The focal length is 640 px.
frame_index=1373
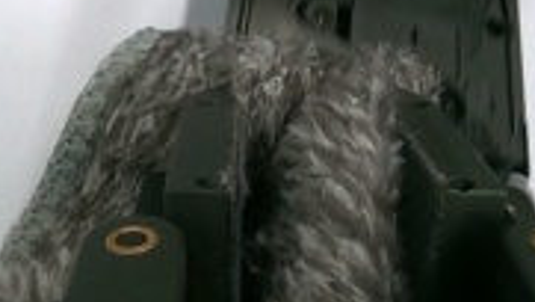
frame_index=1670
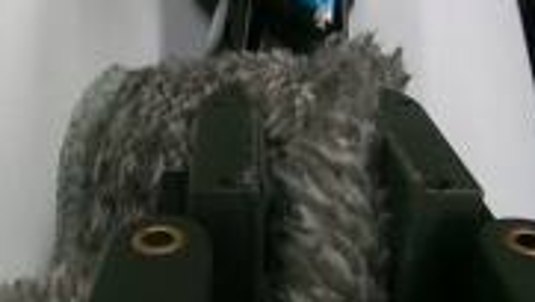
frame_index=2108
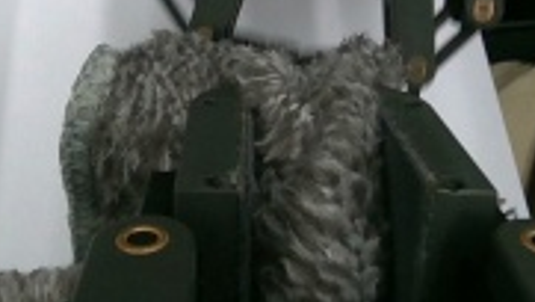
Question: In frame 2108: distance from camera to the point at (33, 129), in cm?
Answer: That's 27.4 centimetres.

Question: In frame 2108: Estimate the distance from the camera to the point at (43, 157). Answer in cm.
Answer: 27.0 centimetres or so.

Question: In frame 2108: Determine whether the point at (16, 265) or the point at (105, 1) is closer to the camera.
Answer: Should be the point at (16, 265).

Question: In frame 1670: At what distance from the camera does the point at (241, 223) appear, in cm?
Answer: Depth: 7.4 centimetres.

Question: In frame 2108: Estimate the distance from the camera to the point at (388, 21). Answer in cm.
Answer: 16.3 centimetres from the camera.

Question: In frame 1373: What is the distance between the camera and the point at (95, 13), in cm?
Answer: The point at (95, 13) sits about 16.2 centimetres away.

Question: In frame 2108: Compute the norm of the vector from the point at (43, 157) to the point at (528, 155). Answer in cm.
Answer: About 27.3 centimetres apart.

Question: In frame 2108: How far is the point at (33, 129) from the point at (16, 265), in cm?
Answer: They're about 5.8 centimetres apart.

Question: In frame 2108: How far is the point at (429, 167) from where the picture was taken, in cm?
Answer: The camera is 8.0 centimetres from the point at (429, 167).

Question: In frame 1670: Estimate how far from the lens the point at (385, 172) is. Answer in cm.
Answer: Close to 8.6 centimetres.

